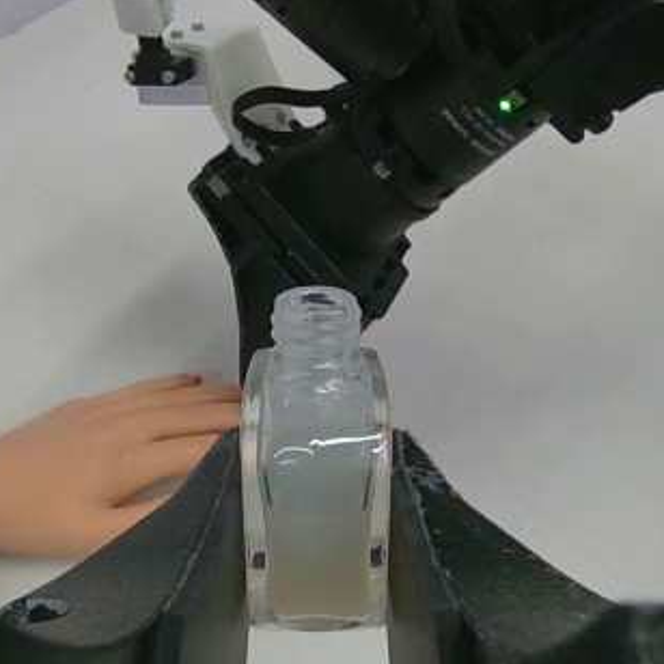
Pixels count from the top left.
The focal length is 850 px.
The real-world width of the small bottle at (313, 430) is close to 2.2 centimeters.
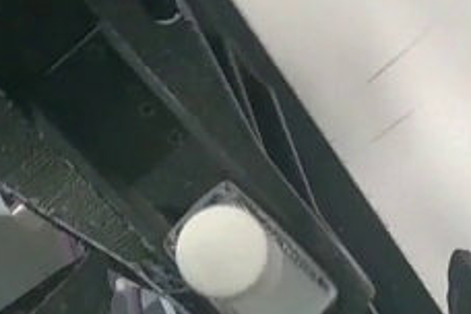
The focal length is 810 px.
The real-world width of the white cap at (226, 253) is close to 1.8 centimeters.
